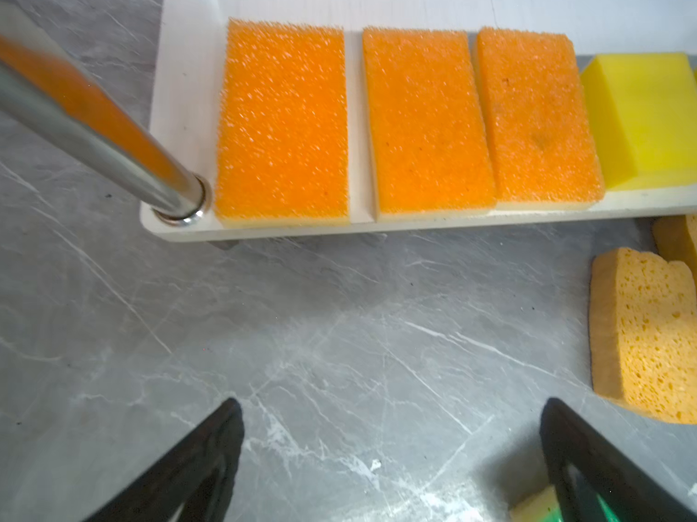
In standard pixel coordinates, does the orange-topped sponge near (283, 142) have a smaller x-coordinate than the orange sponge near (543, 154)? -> Yes.
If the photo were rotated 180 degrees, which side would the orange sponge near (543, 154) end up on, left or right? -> Left.
